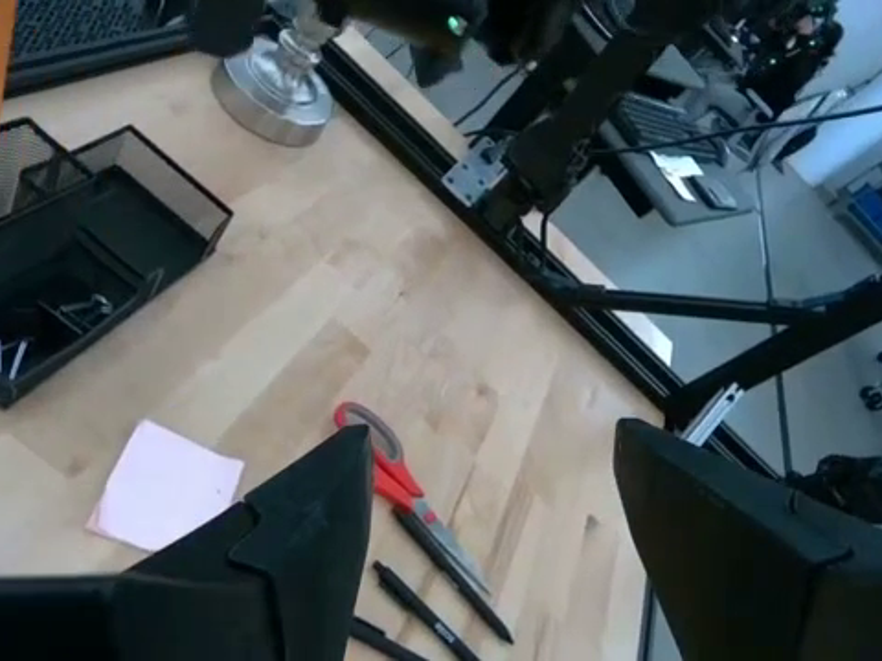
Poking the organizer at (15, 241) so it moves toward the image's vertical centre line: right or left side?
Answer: left
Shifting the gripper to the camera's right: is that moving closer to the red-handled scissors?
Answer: no
